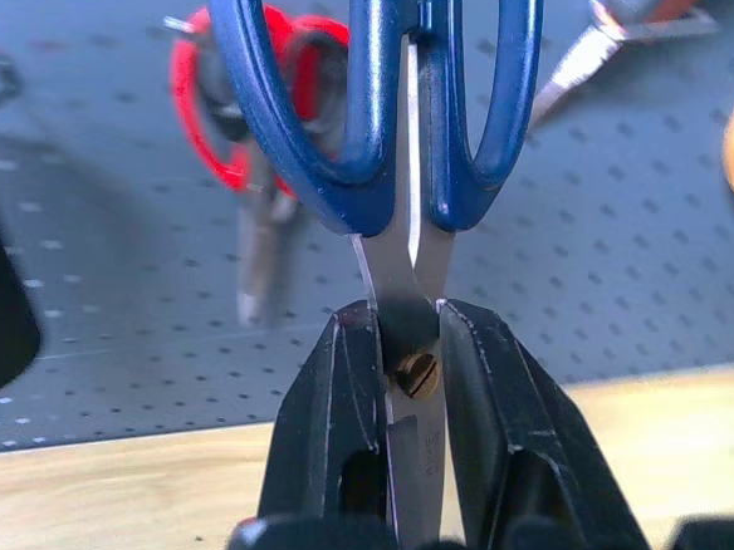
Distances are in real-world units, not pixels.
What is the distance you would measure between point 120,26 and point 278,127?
180 millimetres

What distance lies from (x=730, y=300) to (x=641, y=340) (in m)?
0.060

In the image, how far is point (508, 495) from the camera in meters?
0.067

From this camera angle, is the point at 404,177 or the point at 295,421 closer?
the point at 295,421

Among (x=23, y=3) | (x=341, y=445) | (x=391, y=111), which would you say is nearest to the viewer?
(x=341, y=445)

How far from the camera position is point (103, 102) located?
0.221 m

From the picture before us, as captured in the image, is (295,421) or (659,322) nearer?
(295,421)

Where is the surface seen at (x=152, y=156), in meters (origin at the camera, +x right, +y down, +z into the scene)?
(-0.103, -0.057, 0.236)

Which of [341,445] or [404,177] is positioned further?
[404,177]

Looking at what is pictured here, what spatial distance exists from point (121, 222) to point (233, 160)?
0.077 metres

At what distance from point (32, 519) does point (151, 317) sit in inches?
6.30

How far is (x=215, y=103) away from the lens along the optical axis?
8.50 inches

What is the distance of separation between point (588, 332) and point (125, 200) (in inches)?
11.61

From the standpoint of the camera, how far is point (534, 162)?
0.258 m

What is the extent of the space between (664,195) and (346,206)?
257 millimetres

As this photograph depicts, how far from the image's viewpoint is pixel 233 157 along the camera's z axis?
0.231 m

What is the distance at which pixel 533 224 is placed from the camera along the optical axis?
11.09 inches

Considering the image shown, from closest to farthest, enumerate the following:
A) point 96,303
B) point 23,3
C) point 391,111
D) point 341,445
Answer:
1. point 341,445
2. point 391,111
3. point 23,3
4. point 96,303

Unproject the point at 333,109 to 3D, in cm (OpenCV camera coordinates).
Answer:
(-1.4, -7.1, 21.4)

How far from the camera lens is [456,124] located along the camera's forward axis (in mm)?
98

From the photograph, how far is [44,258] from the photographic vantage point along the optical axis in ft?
0.881

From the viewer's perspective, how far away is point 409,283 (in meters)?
0.100

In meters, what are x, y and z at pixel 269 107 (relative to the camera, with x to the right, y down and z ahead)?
(-0.014, -0.024, 0.072)
